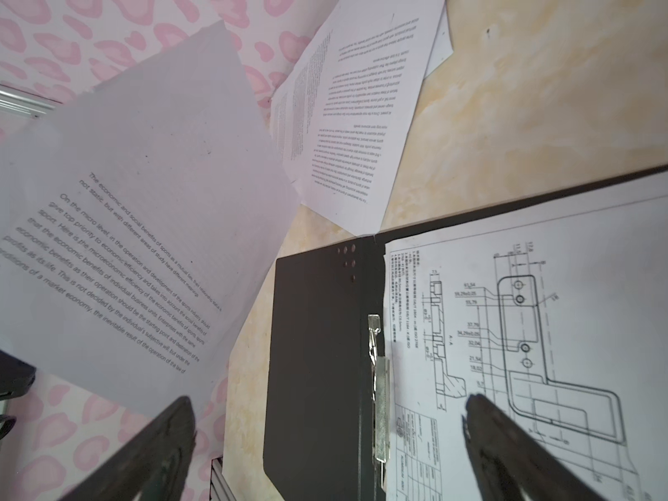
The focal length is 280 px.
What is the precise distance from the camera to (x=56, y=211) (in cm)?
14.7

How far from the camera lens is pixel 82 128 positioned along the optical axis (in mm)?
151

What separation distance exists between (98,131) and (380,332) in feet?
0.79

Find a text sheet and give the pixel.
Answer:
(125,243)

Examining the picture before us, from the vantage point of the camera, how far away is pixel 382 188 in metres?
0.27

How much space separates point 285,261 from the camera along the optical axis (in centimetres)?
44.0

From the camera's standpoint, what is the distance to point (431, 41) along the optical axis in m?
0.24

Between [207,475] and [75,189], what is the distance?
2.492 ft

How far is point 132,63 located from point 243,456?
2.344ft

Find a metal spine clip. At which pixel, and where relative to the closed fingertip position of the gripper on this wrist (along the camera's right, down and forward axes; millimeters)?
(379, 391), offset (43, 64, 151)

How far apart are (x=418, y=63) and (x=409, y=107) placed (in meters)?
0.04

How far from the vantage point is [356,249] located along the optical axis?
294 millimetres

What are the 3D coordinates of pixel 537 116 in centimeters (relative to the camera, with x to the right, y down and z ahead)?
(12.0, -7.4, 16.9)

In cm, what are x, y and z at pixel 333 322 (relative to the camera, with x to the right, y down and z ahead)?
(-0.1, 7.6, 31.4)

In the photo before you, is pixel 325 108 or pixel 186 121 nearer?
pixel 186 121

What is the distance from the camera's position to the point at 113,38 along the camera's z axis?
47.2 centimetres

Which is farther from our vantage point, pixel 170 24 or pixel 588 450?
pixel 170 24

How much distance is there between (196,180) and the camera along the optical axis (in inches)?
7.59

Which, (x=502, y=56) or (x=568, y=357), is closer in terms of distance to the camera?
(x=568, y=357)
